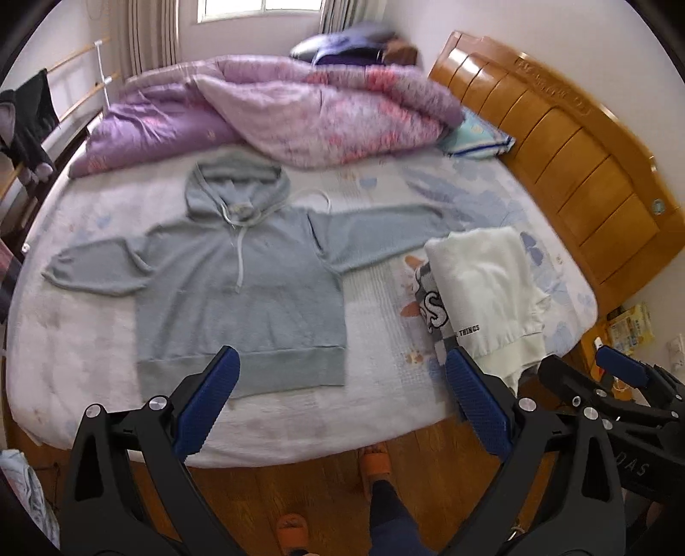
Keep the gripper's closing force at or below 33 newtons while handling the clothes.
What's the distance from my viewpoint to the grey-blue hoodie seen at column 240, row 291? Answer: 19 inches.
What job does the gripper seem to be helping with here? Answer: It seems to be folding clothes laid out on a bed.
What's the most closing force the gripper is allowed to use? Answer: The gripper may use at most 33 newtons.
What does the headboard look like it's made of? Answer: It looks like it's made of varnished wood.
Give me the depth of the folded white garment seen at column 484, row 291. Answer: 16 inches.
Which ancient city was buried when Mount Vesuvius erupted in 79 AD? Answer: Pompeii
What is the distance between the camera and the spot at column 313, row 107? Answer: 29 inches.
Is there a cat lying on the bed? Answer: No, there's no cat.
